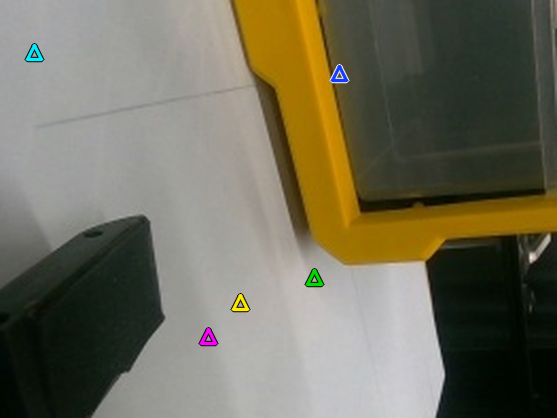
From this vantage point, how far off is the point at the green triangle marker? 19.7 cm
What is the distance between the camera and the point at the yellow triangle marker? 15.1 cm
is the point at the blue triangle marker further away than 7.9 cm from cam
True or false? true
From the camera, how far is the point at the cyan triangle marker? 10.0 cm
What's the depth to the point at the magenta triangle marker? 13.7 cm
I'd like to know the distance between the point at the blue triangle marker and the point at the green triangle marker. 8.5 cm
